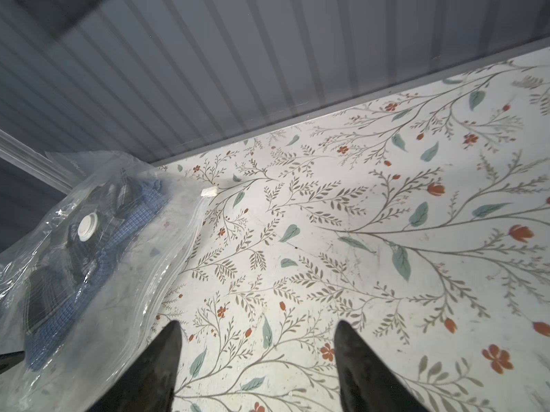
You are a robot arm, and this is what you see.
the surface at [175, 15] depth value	34 cm
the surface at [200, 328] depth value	30 cm
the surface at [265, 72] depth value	39 cm
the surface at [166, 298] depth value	35 cm
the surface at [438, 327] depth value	21 cm
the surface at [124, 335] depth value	34 cm
